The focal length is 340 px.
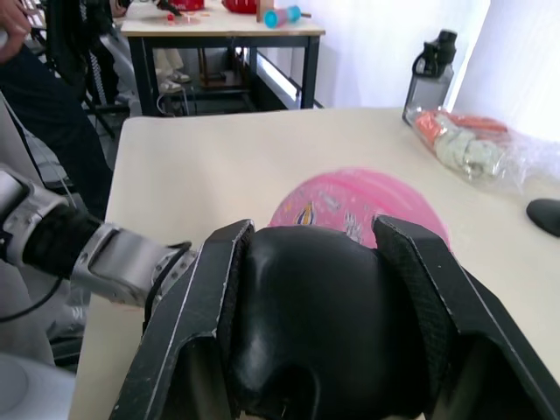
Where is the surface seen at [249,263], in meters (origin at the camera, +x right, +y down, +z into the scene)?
(-0.007, 0.013, 0.077)

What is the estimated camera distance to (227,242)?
0.255 feet

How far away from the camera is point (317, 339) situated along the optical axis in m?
0.063

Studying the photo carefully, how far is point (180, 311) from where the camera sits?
2.43 inches

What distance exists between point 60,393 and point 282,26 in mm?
1478

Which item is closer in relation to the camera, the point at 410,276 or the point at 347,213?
the point at 410,276

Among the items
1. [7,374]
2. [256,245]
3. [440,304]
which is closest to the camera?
[440,304]

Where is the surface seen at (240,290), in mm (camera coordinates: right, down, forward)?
(-9, 18, 72)

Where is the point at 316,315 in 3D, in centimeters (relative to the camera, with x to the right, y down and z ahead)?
(0.7, 2.1, 6.6)

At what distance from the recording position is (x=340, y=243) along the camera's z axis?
0.082 meters

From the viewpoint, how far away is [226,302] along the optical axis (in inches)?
2.55

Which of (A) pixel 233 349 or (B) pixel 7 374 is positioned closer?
(A) pixel 233 349

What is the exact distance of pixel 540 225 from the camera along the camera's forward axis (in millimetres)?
518

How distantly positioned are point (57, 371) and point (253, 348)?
0.494 m

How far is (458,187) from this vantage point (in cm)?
60.1

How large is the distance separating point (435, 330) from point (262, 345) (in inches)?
1.26

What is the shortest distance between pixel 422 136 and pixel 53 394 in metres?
0.749

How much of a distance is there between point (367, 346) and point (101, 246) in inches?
11.41

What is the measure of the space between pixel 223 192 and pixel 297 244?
486 millimetres

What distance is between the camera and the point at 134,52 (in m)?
1.320

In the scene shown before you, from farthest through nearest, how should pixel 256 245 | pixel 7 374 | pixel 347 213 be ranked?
pixel 7 374, pixel 347 213, pixel 256 245

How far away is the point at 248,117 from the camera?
31.69 inches

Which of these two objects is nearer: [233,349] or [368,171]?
[233,349]
